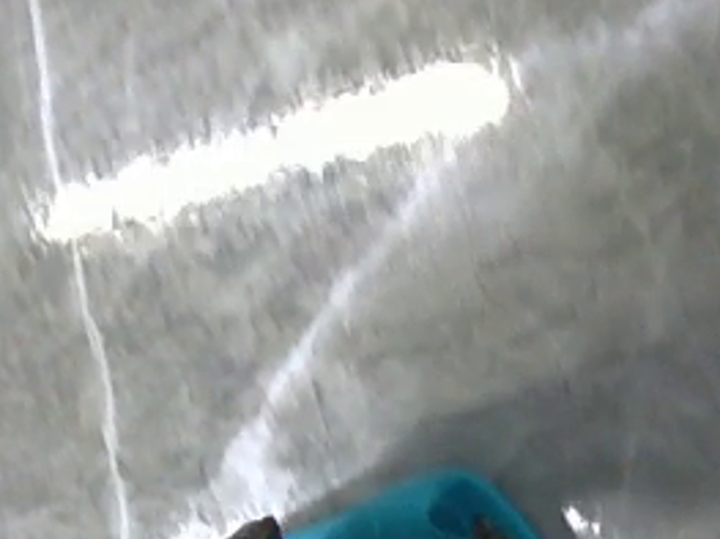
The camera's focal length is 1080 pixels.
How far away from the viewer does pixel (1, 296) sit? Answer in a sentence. From the lens, pixel (1, 296) is about 18.7 cm away.
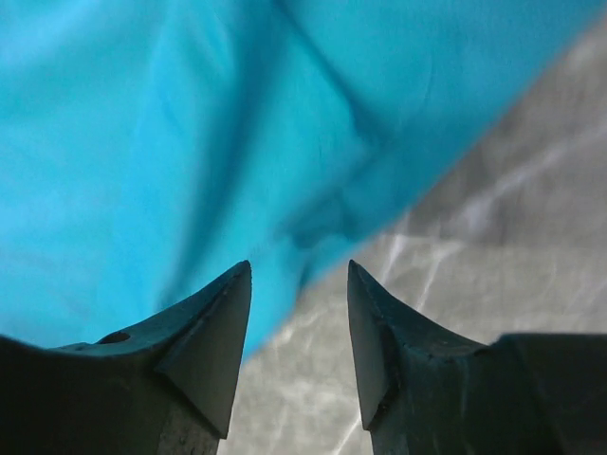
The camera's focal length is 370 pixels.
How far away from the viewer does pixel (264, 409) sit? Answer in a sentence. From the lens, pixel (264, 409) is about 24.3 cm away.
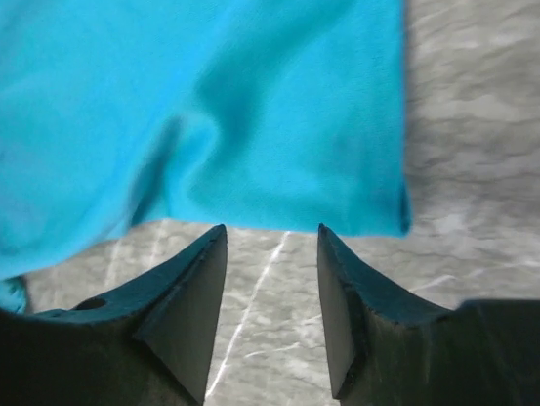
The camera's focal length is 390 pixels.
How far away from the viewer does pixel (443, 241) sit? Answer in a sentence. From the lens, pixel (443, 241) is about 18.6 cm away.
